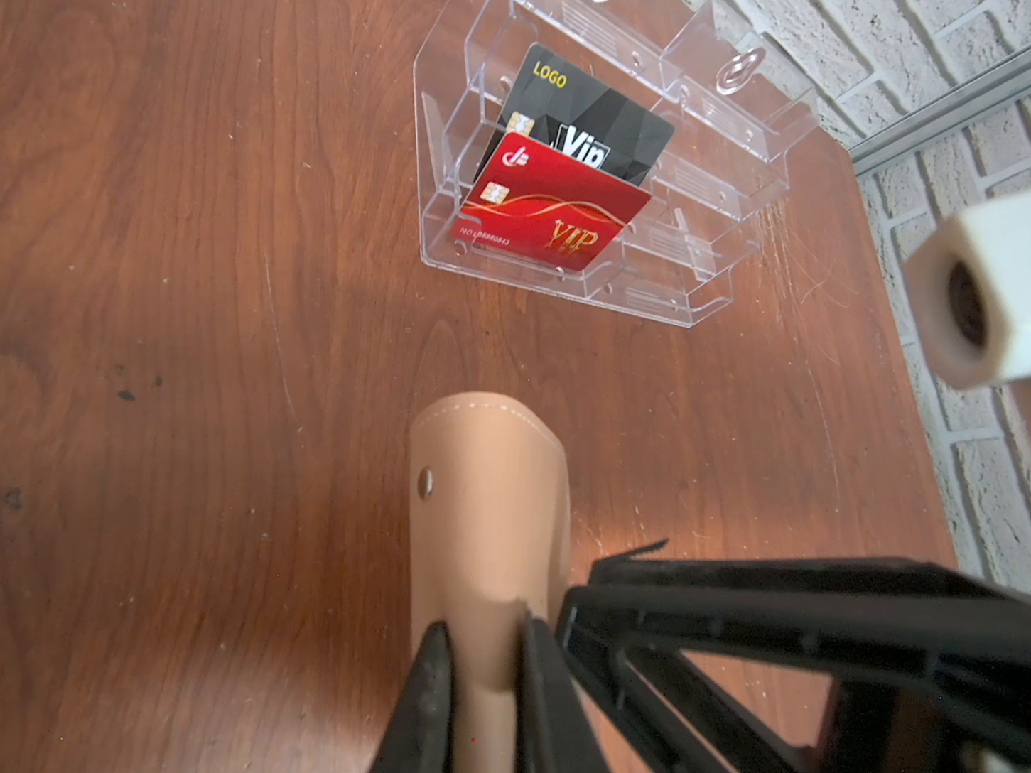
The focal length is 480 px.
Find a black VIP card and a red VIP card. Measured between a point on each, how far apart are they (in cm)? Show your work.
Black VIP card: pixel (564, 108), depth ≈ 19.3 cm
Red VIP card: pixel (550, 208), depth ≈ 21.6 cm
Offset in the image plane ≈ 3.1 cm
Depth offset = 21.6 - 19.3 = 2.3 cm
Straight-line distance = √(offset in the image plane² + depth offset²) = √(3.1² + 2.3²) = 3.9 cm
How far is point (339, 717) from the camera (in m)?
0.15
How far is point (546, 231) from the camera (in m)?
0.23
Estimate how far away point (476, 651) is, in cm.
8.5
